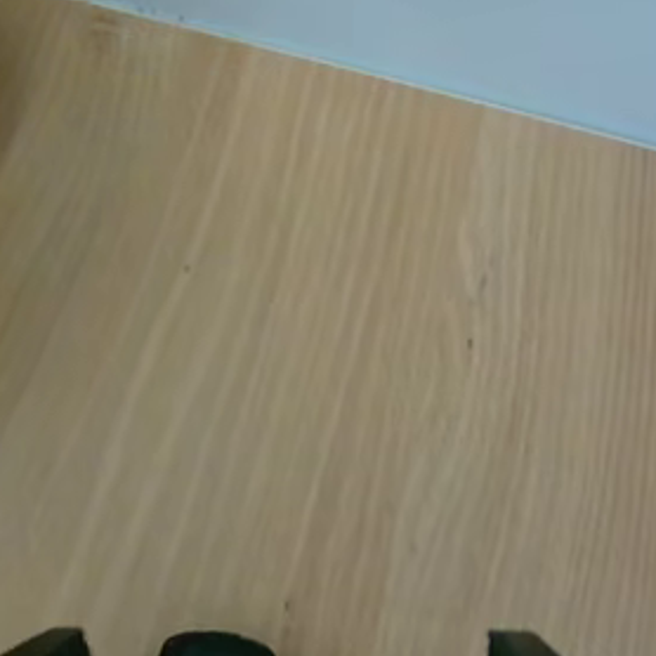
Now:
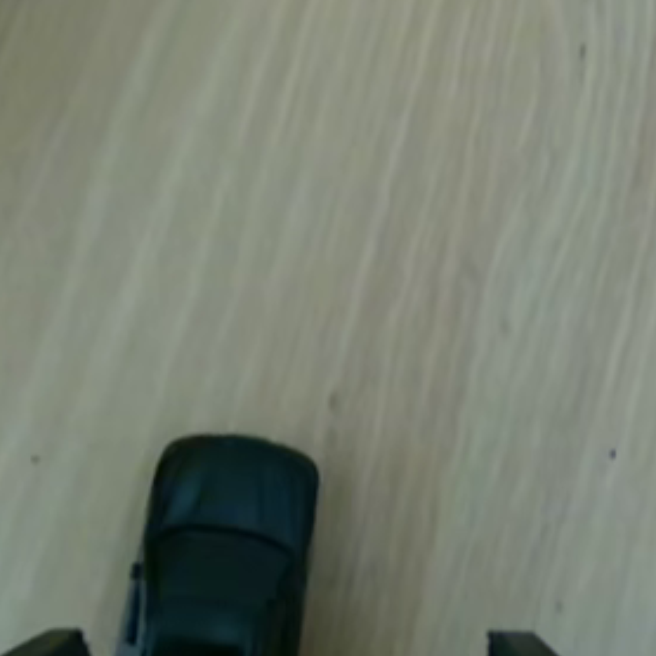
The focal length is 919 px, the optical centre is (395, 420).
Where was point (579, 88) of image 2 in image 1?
[467, 370]
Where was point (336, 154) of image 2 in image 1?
[290, 420]
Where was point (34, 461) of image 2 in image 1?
hidden
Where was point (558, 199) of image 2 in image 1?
[452, 452]
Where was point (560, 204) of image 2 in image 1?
[454, 455]
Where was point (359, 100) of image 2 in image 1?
[307, 380]
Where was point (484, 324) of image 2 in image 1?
[399, 546]
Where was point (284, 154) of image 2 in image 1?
[252, 421]
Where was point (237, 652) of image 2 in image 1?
out of view
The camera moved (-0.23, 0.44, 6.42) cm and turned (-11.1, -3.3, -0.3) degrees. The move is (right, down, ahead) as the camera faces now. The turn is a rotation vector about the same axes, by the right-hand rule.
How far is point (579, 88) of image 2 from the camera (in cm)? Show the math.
In image 1: (467, 370)
Lens distortion: small
Corrected for the turn = (467, 370) rotated by (11.1, 3.3, 0.3) degrees = (524, 187)
Parallax in y = 187 − 88 = 99 px
Pixels from centre = 187 − 420 = -233 px
Depth = (focal length × move down − pixels from centre × move ahead) ÷ parallax = (919 × 0.44 − (-233) × 6.42) ÷ 99 = (404.36 − (-1495.86)) ÷ 99 = 1900.22 ÷ 99 = 19.2 cm
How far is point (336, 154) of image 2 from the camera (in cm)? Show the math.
In image 1: (290, 420)
Lens distortion: small
Corrected for the turn = (290, 420) rotated by (11.1, 3.3, 0.3) degrees = (342, 240)
Parallax in y = 240 − 154 = 86 px
Pixels from centre = 240 − 420 = -180 px
Depth = (focal length × move down − pixels from centre × move ahead) ÷ parallax = (919 × 0.44 − (-180) × 6.42) ÷ 86 = (404.36 − (-1155.6)) ÷ 86 = 1559.96 ÷ 86 = 18.1 cm
